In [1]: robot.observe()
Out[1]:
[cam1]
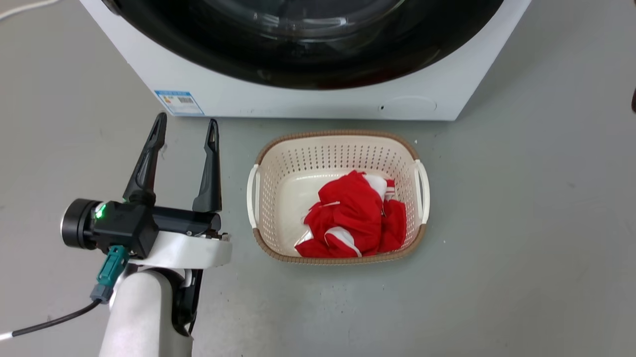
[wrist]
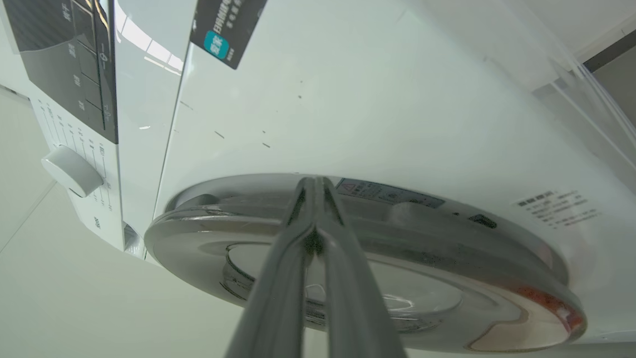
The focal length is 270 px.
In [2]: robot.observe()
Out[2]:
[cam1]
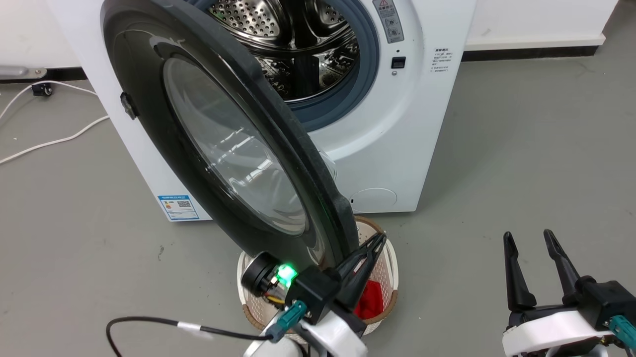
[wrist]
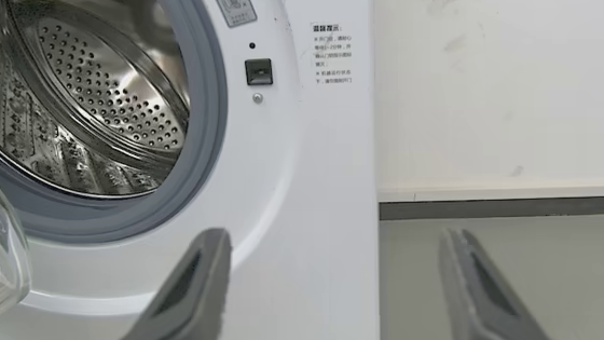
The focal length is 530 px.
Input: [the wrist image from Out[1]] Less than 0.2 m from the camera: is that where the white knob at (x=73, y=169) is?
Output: No.
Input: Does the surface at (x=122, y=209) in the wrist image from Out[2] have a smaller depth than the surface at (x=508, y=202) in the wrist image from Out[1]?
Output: No.
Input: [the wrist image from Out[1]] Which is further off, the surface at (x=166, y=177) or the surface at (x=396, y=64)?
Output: surface at (x=166, y=177)
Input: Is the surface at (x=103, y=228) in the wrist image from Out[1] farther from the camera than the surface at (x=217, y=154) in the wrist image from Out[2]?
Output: No.
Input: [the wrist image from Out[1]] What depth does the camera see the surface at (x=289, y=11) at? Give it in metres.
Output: 0.108
